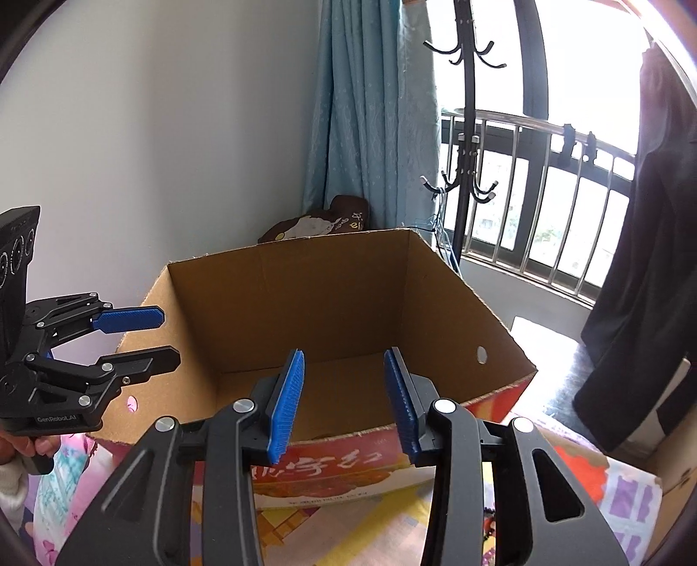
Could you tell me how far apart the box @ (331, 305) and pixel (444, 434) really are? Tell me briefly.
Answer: My estimate is 292 millimetres.
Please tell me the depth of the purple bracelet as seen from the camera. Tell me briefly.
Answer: I can't find the purple bracelet in this picture.
